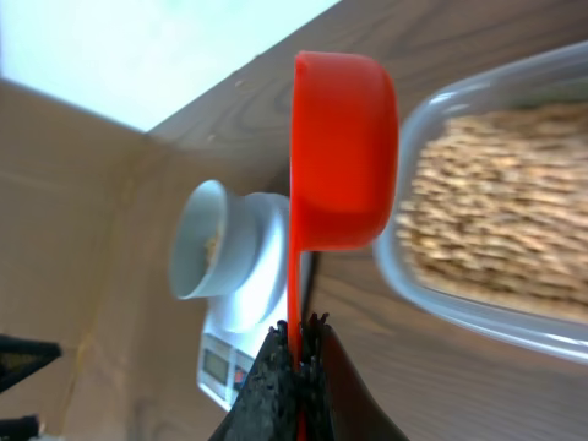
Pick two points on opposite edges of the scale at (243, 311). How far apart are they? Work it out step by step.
Physical size ~ 22.5 cm
Opposite edges: (216, 400), (285, 197)
Size in pixels = sqrt((285 - 216)**2 + (400 - 197)**2) = 214 px
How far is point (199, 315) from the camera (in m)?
0.535
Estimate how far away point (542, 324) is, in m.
0.145
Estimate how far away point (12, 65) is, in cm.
86.4
